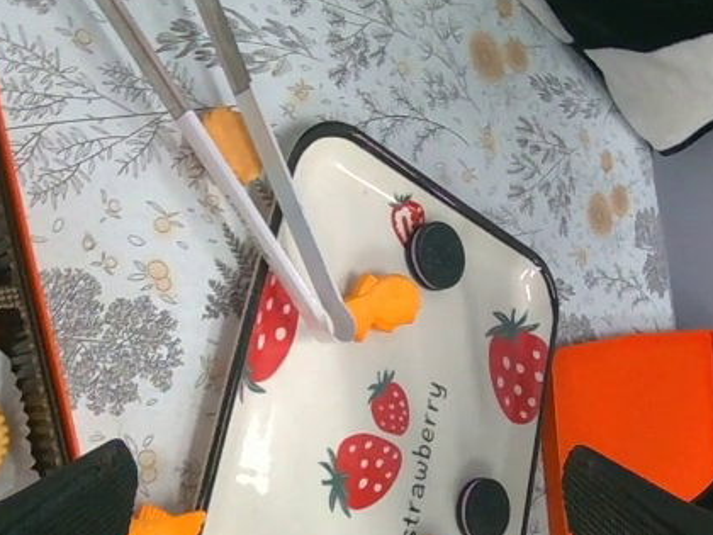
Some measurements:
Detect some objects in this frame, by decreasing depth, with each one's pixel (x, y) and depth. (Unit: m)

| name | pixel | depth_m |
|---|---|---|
| black sandwich cookie | [435, 253] | 0.492 |
| orange fish-shaped cracker | [387, 303] | 0.450 |

